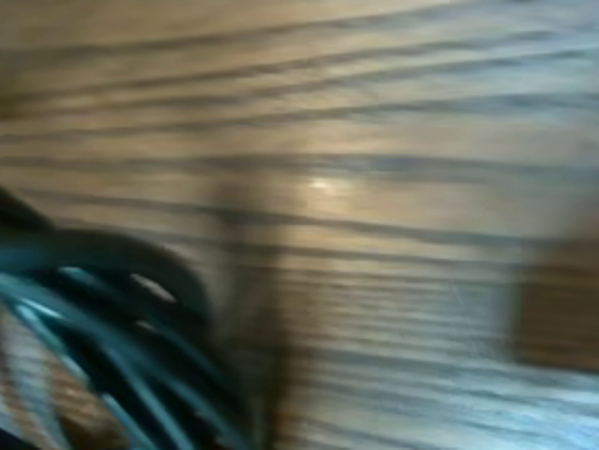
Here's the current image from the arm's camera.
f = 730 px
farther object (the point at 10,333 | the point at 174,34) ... The point at 10,333.
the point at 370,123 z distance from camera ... 0.112 m.
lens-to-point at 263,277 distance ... 0.130 m.
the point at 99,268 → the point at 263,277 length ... 0.035 m.
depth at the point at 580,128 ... 0.098 m.
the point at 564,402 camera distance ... 0.111 m.
